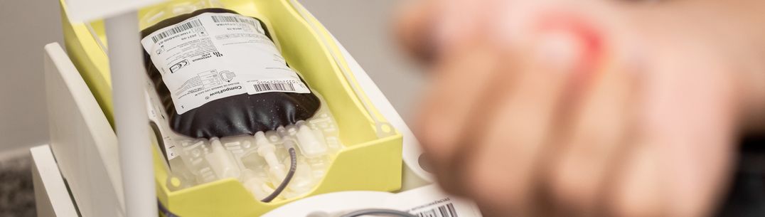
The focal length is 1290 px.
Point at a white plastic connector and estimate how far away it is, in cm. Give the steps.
Position in the image: (270, 156)
Edges: (257, 132), (281, 179)
Size in pixels = √((281 - 257)² + (179 - 132)²) = 53 px
True size ≈ 3.9 cm
Depth = focal length · true size / size in pixels = 1290 · 3.9 / 53 = 94.9 cm
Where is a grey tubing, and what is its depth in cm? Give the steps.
Position in the image: (286, 178)
Edges: (269, 201), (296, 154)
Size in pixels = √((296 - 269)² + (201 - 154)²) = 54 px
True size ≈ 4.0 cm
Depth = focal length · true size / size in pixels = 1290 · 4.0 / 54 = 95.6 cm
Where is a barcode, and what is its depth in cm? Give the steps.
Position in the image: (177, 30)
Edges: (151, 39), (200, 21)
Size in pixels = √((200 - 151)² + (39 - 21)²) = 52 px
True size ≈ 4.1 cm
Depth = focal length · true size / size in pixels = 1290 · 4.1 / 52 = 101.7 cm
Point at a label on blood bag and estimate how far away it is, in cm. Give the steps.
Position in the image: (219, 60)
Edges: (143, 48), (297, 74)
Size in pixels = √((297 - 143)² + (74 - 48)²) = 156 px
True size ≈ 12.1 cm
Depth = focal length · true size / size in pixels = 1290 · 12.1 / 156 = 100.1 cm
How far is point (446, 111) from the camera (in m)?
0.493
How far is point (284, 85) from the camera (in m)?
0.997
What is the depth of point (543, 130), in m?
0.485
